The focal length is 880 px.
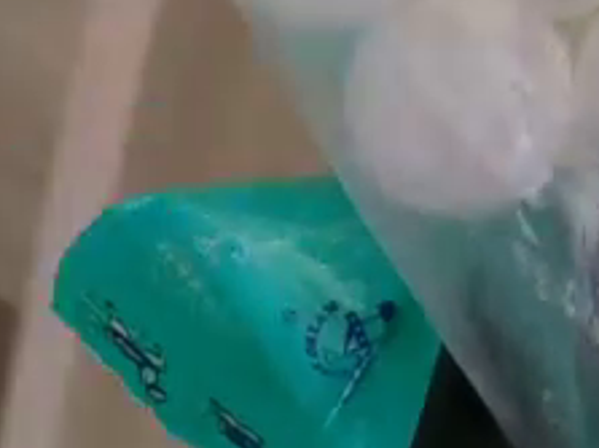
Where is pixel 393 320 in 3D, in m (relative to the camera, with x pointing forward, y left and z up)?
(0.110, -0.012, -0.012)

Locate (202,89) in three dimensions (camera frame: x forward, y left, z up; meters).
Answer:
(0.367, 0.036, 0.053)

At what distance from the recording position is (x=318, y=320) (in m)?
0.109

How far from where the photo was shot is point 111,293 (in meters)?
0.120

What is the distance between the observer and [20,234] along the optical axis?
1.988 feet

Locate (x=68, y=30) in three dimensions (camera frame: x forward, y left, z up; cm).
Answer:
(54.0, 12.6, 11.0)

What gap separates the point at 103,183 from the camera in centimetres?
34.8

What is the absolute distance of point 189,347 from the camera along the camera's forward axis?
0.115 m

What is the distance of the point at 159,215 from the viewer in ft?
0.374

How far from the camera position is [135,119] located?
1.109ft

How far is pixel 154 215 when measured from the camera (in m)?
0.114

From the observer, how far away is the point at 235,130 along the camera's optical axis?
0.408 metres
